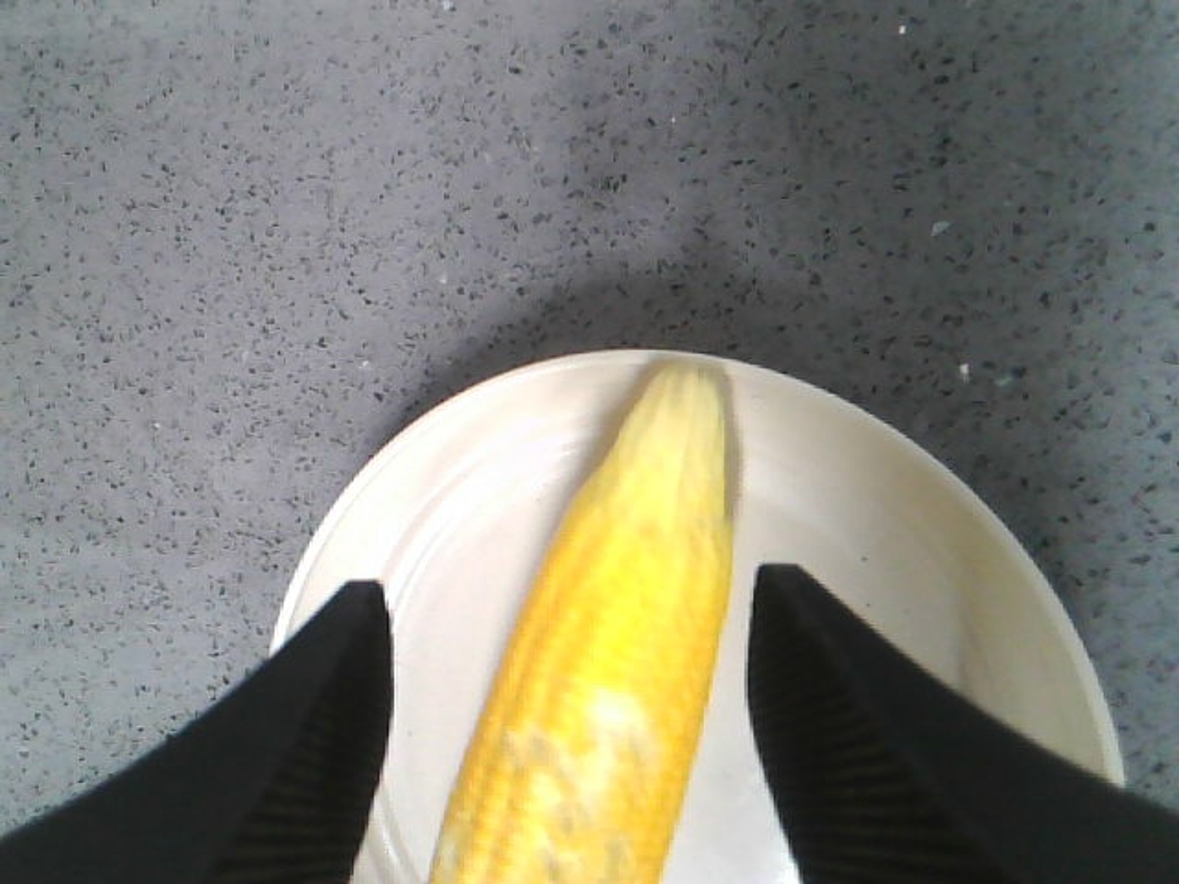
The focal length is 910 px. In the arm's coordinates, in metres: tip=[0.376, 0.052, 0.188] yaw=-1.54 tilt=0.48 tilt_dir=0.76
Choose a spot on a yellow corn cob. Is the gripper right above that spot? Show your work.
Yellow corn cob: pixel (566, 796)
Where the gripper would land: (675, 538)
Gap right in the picture ≈ -0.016 m
Gap up in the picture ≈ -0.046 m
Picture right, in the arm's axes = (cos(yaw), sin(yaw)) = (cos(-1.54), sin(-1.54)) = (0.031, -1.000)
Picture up, in the arm's axes = (-sin(yaw), cos(yaw)) = (1.000, 0.031)
Move = gap right * picture right + gap up * picture up = -0.016 * (0.031, -1.000) + (-0.046) * (1.000, 0.031) = (-0.046, 0.015) m
Target = tip + move = (0.376, 0.052) + (-0.046, 0.015) = (0.330, 0.067) m
Length of the move = sqrt((-0.046)^2 + 0.015^2) = 0.048 m
Lined up (within 0.02 m)? 0.048 >= 0.02, so no
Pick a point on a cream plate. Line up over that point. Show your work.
Cream plate: pixel (452, 514)
Where the gripper would land: (675, 538)
Gap right in the picture ≈ -0.060 m
Gap up in the picture ≈ -0.001 m
Picture right, in the arm's axes = (cos(yaw), sin(yaw)) = (cos(-1.54), sin(-1.54)) = (0.031, -1.000)
Picture up, in the arm's axes = (-sin(yaw), cos(yaw)) = (1.000, 0.031)
Move = gap right * picture right + gap up * picture up = -0.060 * (0.031, -1.000) + (-0.001) * (1.000, 0.031) = (-0.003, 0.060) m
Target = tip + move = (0.376, 0.052) + (-0.003, 0.060) = (0.373, 0.112) m
Length of the move = sqrt((-0.003)^2 + 0.060^2) = 0.060 m
Lined up to begin with (within 0.02 m)? 0.060 >= 0.02, so no
